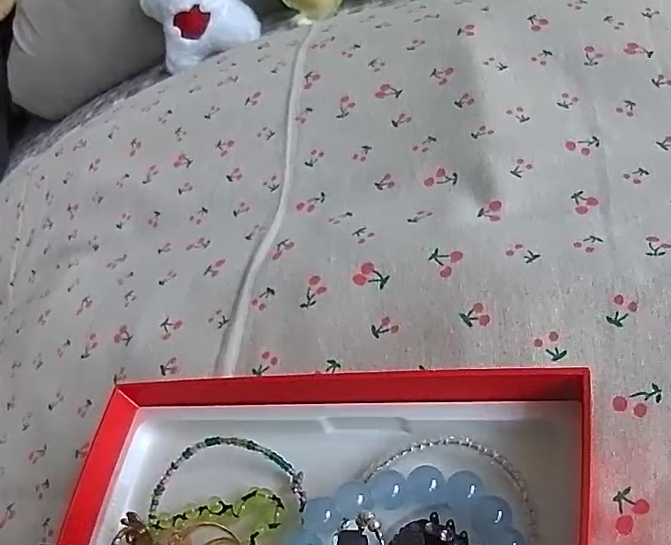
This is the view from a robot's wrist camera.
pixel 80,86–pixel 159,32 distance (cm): 17.5
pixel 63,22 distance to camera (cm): 67.3
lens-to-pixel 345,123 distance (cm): 35.7
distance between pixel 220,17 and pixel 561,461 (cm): 56.9
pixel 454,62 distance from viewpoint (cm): 33.4
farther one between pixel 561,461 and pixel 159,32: pixel 159,32
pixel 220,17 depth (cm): 56.3
